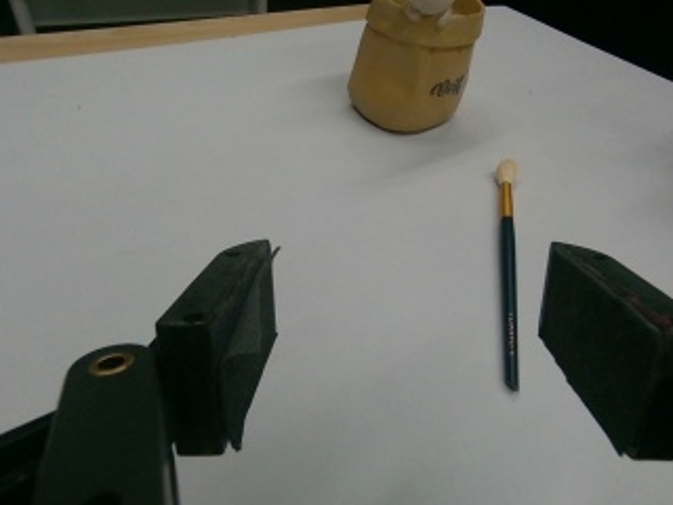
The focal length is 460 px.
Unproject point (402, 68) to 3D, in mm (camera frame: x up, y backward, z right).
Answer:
(116, -286, 42)

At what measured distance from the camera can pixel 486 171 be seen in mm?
297

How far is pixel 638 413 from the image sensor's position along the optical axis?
70mm

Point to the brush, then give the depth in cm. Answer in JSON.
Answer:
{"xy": [510, 289], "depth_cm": 21.6}

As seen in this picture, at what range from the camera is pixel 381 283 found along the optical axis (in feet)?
0.708

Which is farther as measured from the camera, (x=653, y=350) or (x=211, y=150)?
(x=211, y=150)

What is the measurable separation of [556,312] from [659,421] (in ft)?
0.094

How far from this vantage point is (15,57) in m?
0.369

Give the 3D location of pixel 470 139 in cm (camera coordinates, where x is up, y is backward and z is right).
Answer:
(8.1, -32.4, 9.7)

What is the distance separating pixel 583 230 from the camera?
0.264 m

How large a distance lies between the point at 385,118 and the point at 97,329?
215 mm

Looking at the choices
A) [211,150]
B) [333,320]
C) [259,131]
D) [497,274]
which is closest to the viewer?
[333,320]

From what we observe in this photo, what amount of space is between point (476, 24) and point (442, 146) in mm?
79

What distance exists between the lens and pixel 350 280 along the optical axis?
0.704ft

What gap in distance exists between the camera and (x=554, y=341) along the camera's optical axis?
9.4 centimetres

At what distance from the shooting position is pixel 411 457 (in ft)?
0.518

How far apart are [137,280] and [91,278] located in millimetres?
19

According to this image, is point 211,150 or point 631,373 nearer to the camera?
point 631,373
